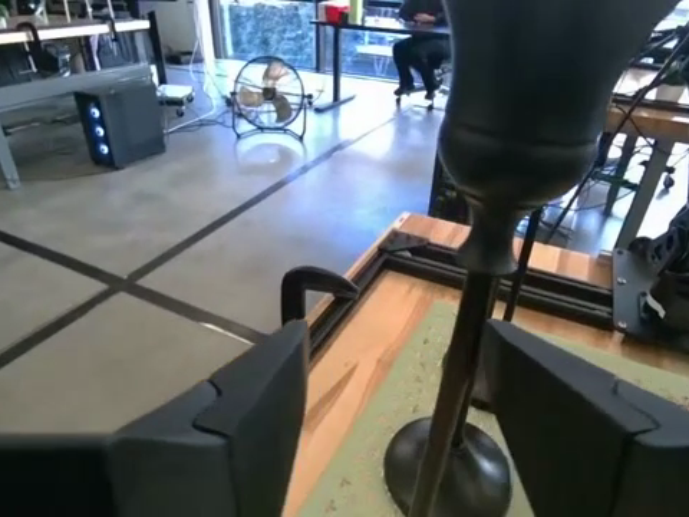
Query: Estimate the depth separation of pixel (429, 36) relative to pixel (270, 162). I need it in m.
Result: By about 0.581 m.
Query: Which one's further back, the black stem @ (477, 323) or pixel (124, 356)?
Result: pixel (124, 356)
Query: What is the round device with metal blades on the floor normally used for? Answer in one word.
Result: Cooling
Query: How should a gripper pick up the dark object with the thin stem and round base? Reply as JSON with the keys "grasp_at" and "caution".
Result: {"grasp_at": "the thin stem", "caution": "close gently and keep it upright, since the wide top could make it tip"}
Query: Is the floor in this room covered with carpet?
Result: No, the floor is smooth, grey and hard, with dark lines across it.
